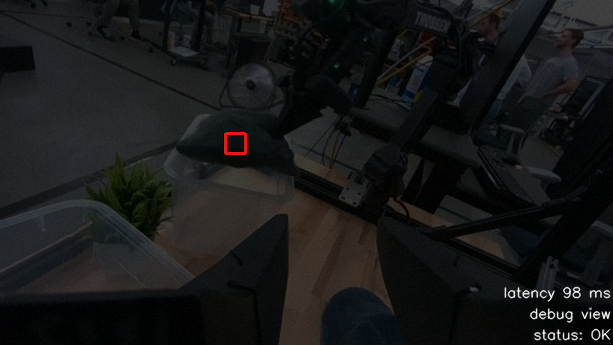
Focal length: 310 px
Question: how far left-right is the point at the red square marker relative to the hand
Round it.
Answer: Left 4 inches

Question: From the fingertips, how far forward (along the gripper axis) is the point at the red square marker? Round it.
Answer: About 12 inches

